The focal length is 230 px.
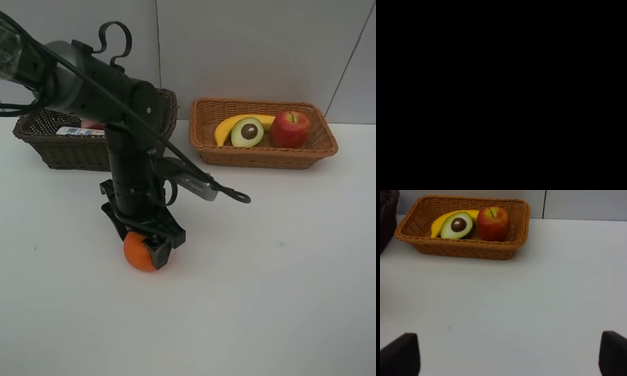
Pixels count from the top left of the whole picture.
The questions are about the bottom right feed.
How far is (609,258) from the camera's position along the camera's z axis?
1.934ft

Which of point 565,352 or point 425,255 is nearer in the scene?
point 565,352

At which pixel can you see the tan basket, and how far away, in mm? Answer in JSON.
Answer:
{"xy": [457, 249], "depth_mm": 546}

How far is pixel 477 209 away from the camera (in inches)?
26.02

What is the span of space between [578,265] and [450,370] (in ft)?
1.225

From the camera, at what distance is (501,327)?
0.448m

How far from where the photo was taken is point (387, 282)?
51.5cm

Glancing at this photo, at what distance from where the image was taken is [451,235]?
0.570 meters

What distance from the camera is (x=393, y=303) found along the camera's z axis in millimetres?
478

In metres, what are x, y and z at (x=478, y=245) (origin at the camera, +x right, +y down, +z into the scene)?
(-0.056, -0.082, 0.513)

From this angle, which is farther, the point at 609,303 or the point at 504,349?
the point at 609,303

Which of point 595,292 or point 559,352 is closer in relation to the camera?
point 559,352

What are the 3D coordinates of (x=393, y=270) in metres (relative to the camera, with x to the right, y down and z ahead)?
(-0.253, -0.030, 0.541)

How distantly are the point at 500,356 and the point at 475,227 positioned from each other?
367mm

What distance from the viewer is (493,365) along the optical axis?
0.399m

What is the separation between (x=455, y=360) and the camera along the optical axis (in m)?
0.402

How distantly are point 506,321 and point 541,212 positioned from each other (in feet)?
1.248

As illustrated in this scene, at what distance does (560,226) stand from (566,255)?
0.125m
